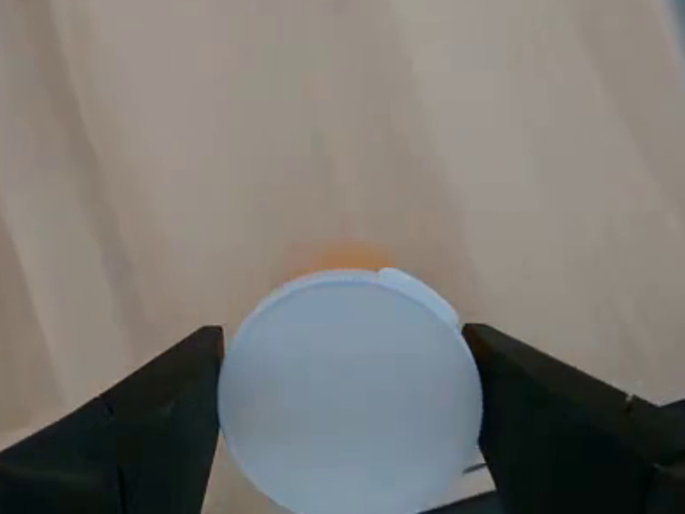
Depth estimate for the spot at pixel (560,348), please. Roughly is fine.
I'd estimate 20 cm.

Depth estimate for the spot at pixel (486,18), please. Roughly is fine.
I'd estimate 19 cm.

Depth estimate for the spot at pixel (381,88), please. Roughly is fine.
I'd estimate 19 cm.

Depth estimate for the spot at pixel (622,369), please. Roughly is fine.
I'd estimate 20 cm.

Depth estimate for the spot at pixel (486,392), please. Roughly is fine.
I'd estimate 10 cm.

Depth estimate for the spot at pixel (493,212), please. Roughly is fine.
I'd estimate 19 cm.

